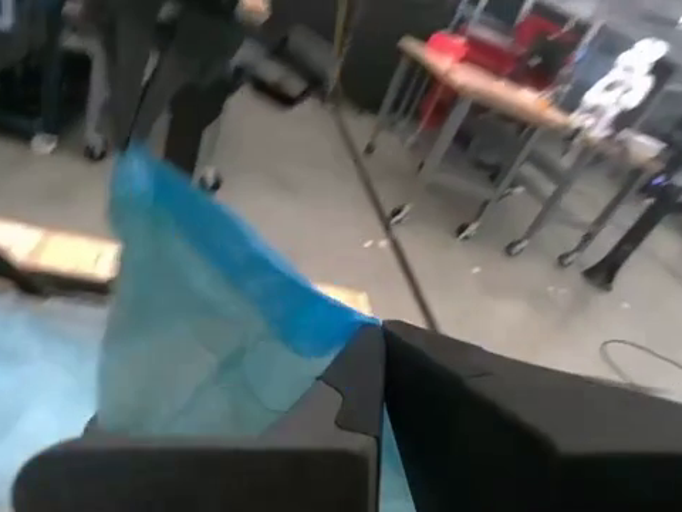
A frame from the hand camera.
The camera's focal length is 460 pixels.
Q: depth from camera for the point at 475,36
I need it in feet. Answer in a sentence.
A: That's 14.5 feet.
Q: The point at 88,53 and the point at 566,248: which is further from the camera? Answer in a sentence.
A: The point at 566,248, it's more distant.
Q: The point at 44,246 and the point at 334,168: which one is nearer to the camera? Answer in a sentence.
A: Pretty sure it's the point at 44,246.
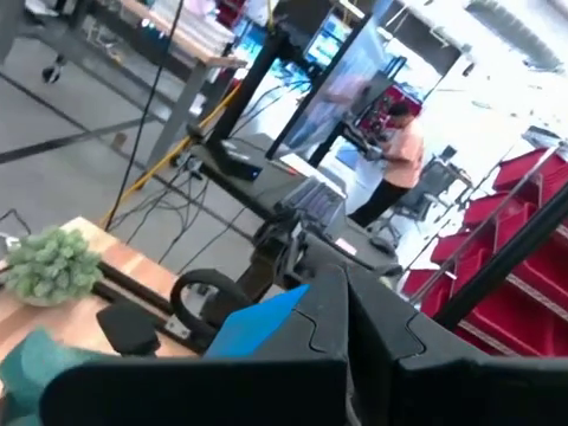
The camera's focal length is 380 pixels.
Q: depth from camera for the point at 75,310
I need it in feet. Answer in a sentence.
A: That's 2.5 feet.
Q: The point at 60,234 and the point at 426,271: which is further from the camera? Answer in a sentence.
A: The point at 426,271, it's more distant.
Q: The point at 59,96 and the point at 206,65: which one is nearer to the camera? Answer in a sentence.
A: Pretty sure it's the point at 206,65.
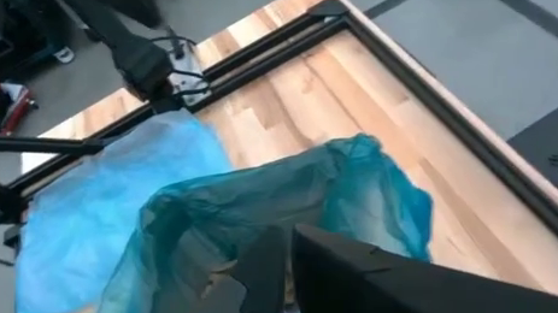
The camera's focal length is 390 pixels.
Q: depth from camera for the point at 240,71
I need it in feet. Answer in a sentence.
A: That's 2.5 feet.
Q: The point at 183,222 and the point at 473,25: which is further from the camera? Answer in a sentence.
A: The point at 473,25, it's more distant.
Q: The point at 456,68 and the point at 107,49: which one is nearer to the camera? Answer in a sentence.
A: Pretty sure it's the point at 456,68.
